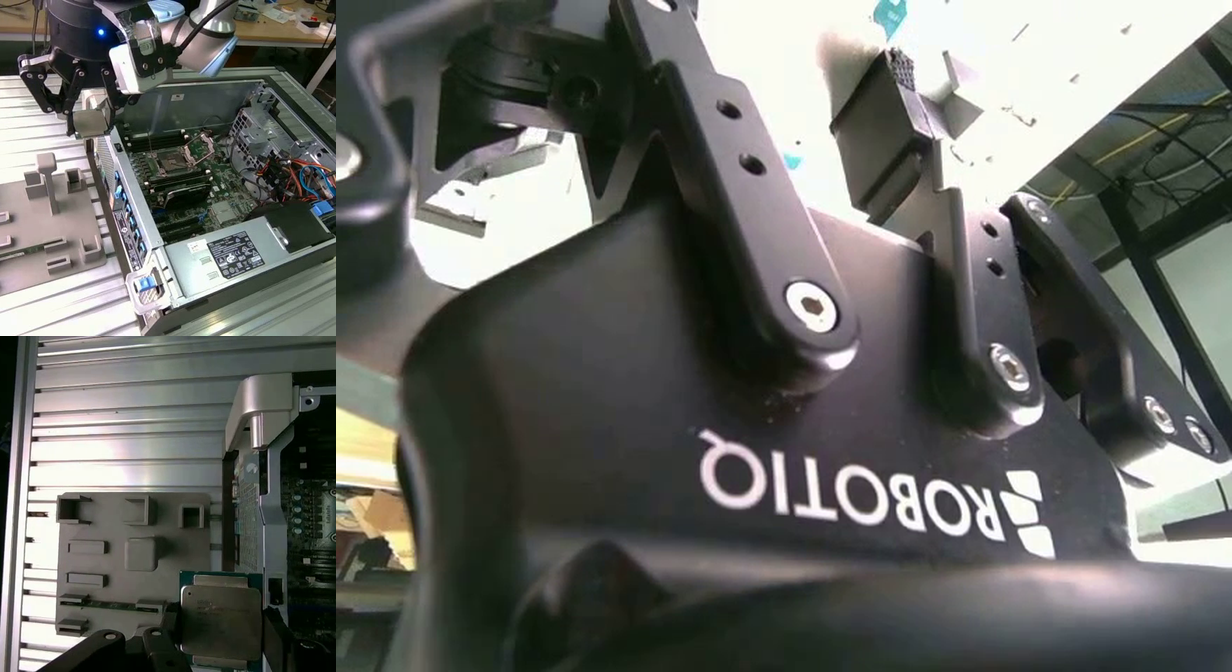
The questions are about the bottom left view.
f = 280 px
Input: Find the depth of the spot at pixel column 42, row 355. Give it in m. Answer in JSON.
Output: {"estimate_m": 0.423}
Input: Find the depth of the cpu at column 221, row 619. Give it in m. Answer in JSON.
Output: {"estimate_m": 0.136}
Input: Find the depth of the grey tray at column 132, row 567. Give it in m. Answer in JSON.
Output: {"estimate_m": 0.242}
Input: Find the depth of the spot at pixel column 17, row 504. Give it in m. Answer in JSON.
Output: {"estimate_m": 0.402}
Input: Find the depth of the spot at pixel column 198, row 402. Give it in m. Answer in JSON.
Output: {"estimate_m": 0.389}
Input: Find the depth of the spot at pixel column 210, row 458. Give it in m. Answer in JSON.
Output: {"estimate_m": 0.380}
